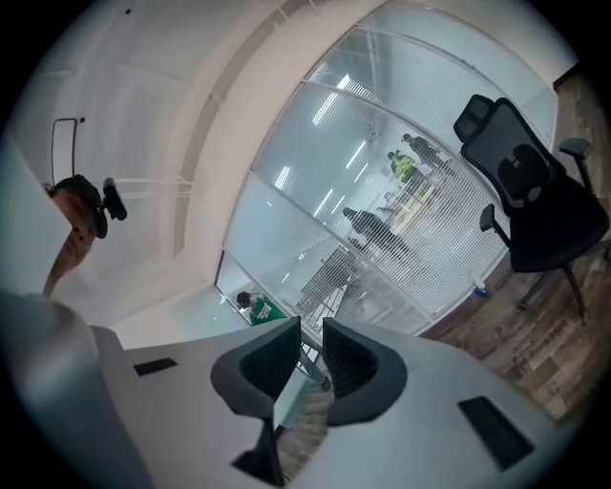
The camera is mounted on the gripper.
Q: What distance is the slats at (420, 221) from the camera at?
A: ~81.7 cm
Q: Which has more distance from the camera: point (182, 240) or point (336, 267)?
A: point (182, 240)
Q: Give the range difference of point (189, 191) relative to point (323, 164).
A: ~69.9 cm
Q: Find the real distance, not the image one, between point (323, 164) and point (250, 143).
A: ~81.8 cm
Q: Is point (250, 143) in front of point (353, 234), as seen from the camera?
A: no
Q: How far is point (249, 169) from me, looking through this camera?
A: ~129.5 cm
